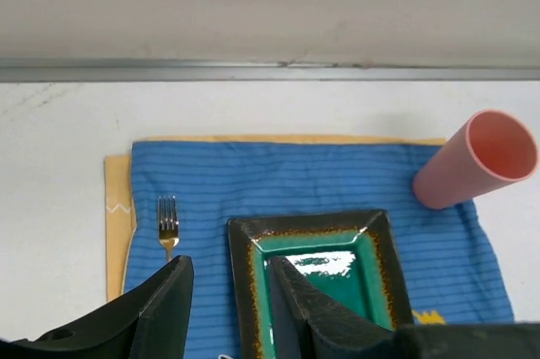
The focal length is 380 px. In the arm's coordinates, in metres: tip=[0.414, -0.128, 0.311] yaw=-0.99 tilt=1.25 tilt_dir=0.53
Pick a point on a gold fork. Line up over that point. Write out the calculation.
Gold fork: at (166, 211)
Where the gripper would land: (202, 328)
Error right in the picture: about -0.048 m
Error up in the picture: about 0.133 m
Picture right, in the arm's axes = (cos(yaw), sin(yaw)) = (cos(-0.99), sin(-0.99)) = (0.549, -0.836)
Picture up, in the arm's axes = (-sin(yaw), cos(yaw)) = (0.836, 0.549)
Move = error right * picture right + error up * picture up = -0.048 * (0.549, -0.836) + 0.133 * (0.836, 0.549) = (0.085, 0.113) m
Goal = tip + move = (0.414, -0.128) + (0.085, 0.113) = (0.499, -0.015) m
Length of the move = sqrt(0.085^2 + 0.113^2) = 0.141 m
Lined up before the move (within 0.02 m)? 0.141 >= 0.02, so no
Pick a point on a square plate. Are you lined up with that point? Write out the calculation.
Square plate: at (343, 251)
Where the gripper would land: (202, 328)
Error right in the picture: about 0.167 m
Error up in the picture: about 0.091 m
Picture right, in the arm's axes = (cos(yaw), sin(yaw)) = (cos(-0.99), sin(-0.99)) = (0.549, -0.836)
Picture up, in the arm's axes = (-sin(yaw), cos(yaw)) = (0.836, 0.549)
Move = error right * picture right + error up * picture up = 0.167 * (0.549, -0.836) + 0.091 * (0.836, 0.549) = (0.168, -0.090) m
Goal = tip + move = (0.414, -0.128) + (0.168, -0.090) = (0.582, -0.218) m
Length of the move = sqrt(0.168^2 + (-0.090)^2) = 0.191 m
Lined up (within 0.02 m)? 0.191 >= 0.02, so no
